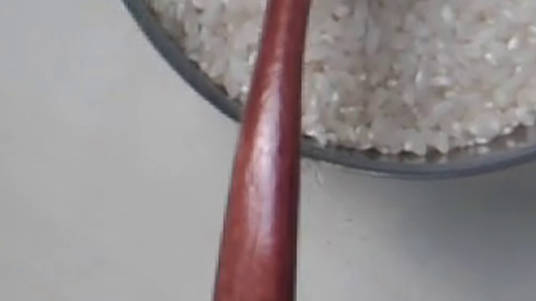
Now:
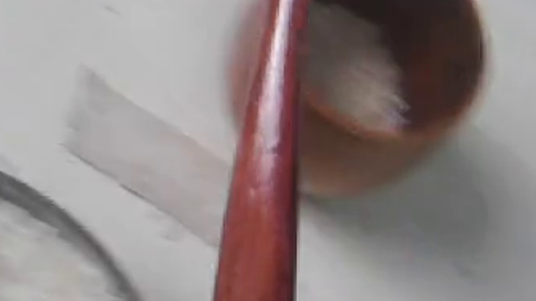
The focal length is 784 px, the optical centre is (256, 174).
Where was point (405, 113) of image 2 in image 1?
out of view
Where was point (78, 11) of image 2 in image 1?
out of view
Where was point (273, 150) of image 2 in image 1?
moved
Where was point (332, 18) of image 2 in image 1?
out of view
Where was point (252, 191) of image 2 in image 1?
moved
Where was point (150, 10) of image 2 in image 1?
out of view
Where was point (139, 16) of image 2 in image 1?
out of view
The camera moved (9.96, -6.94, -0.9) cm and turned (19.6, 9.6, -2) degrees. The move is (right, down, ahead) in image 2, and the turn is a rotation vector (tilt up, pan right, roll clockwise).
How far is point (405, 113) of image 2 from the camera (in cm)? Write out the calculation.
In image 1: out of view, so can't triangulate
Estimated depth: about 26.6 cm
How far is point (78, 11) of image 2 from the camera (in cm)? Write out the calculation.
In image 1: out of view, so can't triangulate
Estimated depth: about 28.1 cm
